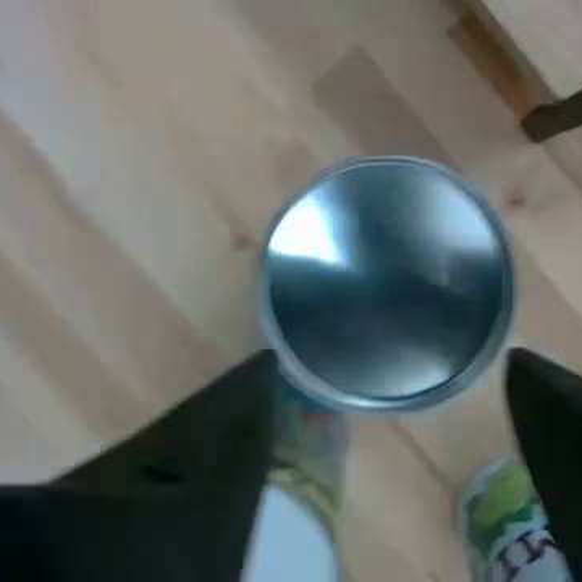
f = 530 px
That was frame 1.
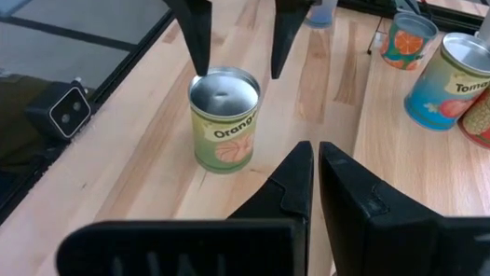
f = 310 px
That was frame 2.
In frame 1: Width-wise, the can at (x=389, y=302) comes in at 7.1 cm.
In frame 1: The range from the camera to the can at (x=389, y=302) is 14.5 cm.
